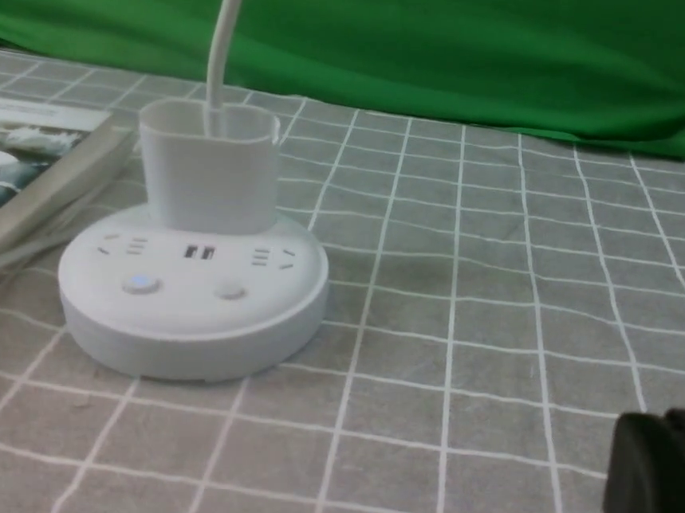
sensor-to-spot at (114, 189) distance = 49.1 cm
measured depth of the spot at (193, 460) = 30.4 cm
camera-to-spot at (547, 46) distance = 61.0 cm
camera proximity the spot at (459, 164) vs the spot at (441, 284) = the spot at (441, 284)
